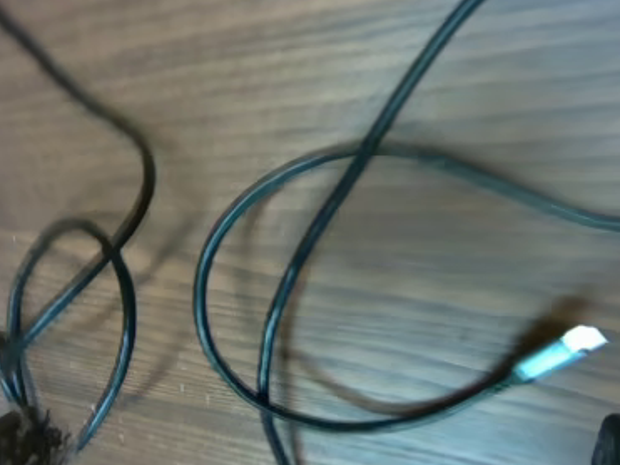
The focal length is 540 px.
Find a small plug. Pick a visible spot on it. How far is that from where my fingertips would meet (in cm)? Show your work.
Where the fingertips would meet: pixel (331, 439), depth ≈ 9.5 cm
Small plug: pixel (584, 337), depth ≈ 17.9 cm
Forward = object depth − fingertip depth = 17.9 − 9.5 = 8.4 cm
Right of the fingertips ≈ 8.3 cm
Down from the fingertips ≈ -0.3 cm
Straight-line distance = √(forward² + right² + down²) = √(8.4² + 8.3² + (-0.3)²) = 11.8 cm
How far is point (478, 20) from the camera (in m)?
0.177
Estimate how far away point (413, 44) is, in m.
0.184
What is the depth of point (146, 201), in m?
0.227
